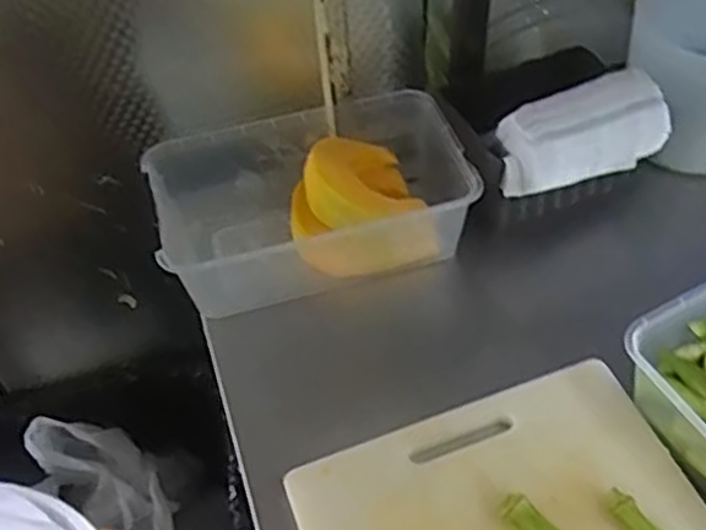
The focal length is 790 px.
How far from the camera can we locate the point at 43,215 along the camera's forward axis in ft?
2.480

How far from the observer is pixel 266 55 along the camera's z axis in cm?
76.9

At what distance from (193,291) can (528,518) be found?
0.951 ft

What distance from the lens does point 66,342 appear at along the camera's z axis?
0.906 m

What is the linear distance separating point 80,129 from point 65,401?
0.363 meters

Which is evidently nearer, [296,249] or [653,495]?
[653,495]

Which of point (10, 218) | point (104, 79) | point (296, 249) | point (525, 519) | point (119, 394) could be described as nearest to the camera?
point (525, 519)

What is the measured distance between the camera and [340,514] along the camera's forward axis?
0.515m

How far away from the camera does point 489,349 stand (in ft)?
2.503

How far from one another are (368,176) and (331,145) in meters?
0.044

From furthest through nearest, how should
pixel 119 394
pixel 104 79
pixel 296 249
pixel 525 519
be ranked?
pixel 119 394 > pixel 104 79 > pixel 296 249 > pixel 525 519

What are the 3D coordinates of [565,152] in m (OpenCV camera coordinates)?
(0.168, -0.088, 0.621)

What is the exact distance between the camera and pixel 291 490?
0.528m

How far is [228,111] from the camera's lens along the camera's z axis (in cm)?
80.8

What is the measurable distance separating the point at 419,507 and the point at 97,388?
1.779 ft

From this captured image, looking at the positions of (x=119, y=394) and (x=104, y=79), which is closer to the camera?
(x=104, y=79)

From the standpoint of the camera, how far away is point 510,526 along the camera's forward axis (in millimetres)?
483

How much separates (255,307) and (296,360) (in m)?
0.083

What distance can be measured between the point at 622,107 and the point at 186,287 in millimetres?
369

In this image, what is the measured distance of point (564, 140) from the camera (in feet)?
2.030

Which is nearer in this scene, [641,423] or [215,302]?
[641,423]

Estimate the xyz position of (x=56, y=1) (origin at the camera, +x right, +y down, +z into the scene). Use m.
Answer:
(-0.218, -0.194, 0.597)

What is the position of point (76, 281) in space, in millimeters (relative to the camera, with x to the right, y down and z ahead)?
(-283, 17, 827)
